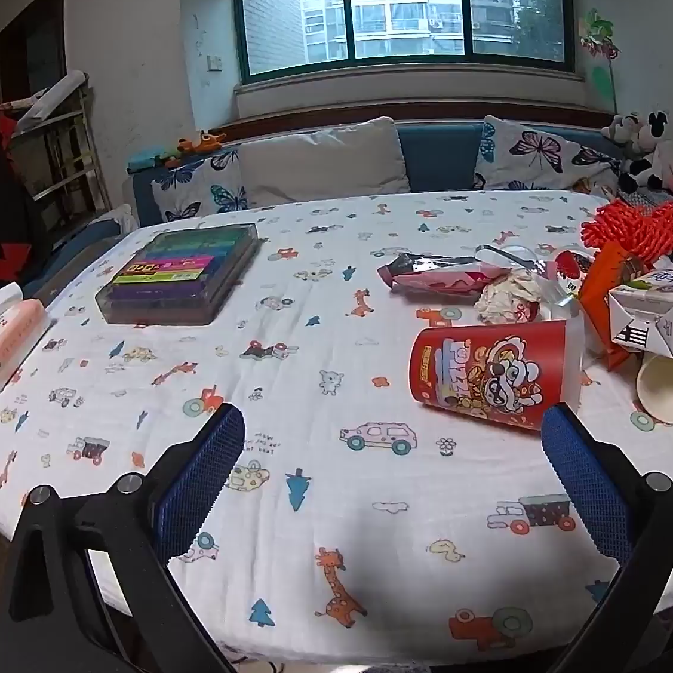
Query: is the red printed paper cup down or up from the cartoon-print white cloth at (448,520) in the frame
Result: up
Query: Would a person carrying the white milk carton at (660,313) over to the red printed paper cup have to move it toward the right or the left side of the photo?
Result: left
Query: Up or down in the image: which way must the white milk carton at (660,313) move to reach the cartoon-print white cloth at (448,520)?
Result: down
